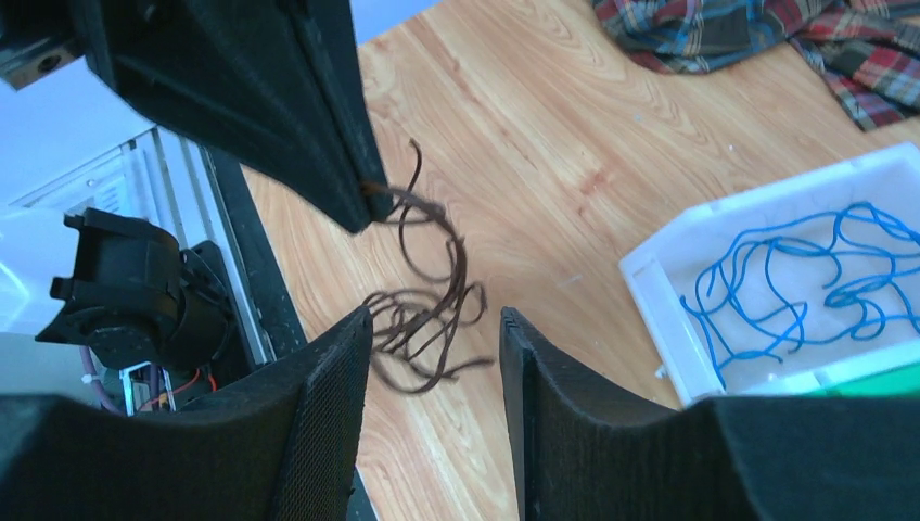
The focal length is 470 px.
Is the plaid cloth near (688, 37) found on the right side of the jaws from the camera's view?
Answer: yes
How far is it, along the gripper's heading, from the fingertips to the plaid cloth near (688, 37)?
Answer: 0.354 metres or so.
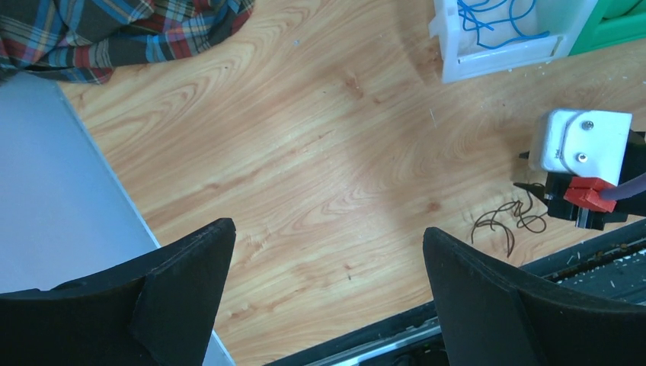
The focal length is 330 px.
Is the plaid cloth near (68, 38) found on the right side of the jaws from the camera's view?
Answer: no
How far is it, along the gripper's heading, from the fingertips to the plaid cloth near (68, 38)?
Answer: 0.267 metres or so.
